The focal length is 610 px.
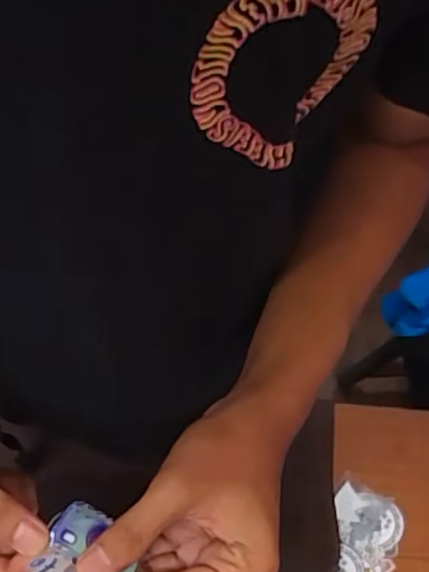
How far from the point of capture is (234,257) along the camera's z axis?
0.454 meters

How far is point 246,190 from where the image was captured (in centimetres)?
45.6

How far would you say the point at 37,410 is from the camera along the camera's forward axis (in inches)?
17.30

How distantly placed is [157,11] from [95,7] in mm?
42

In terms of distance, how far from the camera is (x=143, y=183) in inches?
18.57

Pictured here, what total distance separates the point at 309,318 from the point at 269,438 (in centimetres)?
8.1

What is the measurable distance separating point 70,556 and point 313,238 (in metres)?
0.239

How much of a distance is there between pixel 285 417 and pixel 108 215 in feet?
0.725

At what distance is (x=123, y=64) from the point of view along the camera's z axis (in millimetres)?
467

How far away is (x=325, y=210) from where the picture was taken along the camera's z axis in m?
0.402

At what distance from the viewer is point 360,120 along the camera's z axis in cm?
40.7

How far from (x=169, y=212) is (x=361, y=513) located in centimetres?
40.0

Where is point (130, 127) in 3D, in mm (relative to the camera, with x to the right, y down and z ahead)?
(-64, -110, 471)

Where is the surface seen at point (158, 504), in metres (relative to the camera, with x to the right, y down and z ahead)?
(-0.027, 0.108, 0.287)

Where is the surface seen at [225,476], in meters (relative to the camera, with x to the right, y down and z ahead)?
(0.006, 0.096, 0.297)

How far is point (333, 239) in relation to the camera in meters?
0.393

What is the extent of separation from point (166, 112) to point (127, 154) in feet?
0.130

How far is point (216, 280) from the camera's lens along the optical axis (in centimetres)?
45.8
